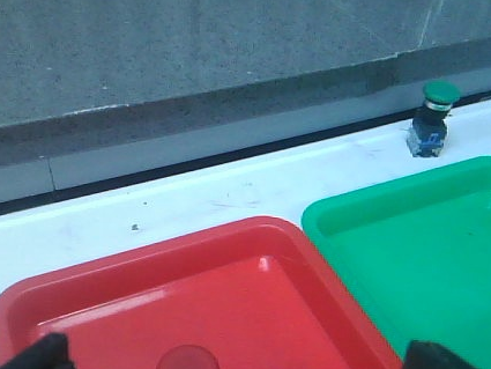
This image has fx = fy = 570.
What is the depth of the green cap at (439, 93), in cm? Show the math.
Physical span ≈ 3.7 cm
Edges: (424, 93), (459, 93)
Span in the image = 459 - 424 = 35 px
Distance = focal length · physical span / span in the image = 570 · 3.7 / 35 = 60.3 cm
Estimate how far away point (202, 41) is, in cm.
60.1
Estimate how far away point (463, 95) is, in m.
0.73
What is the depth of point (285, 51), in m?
0.60
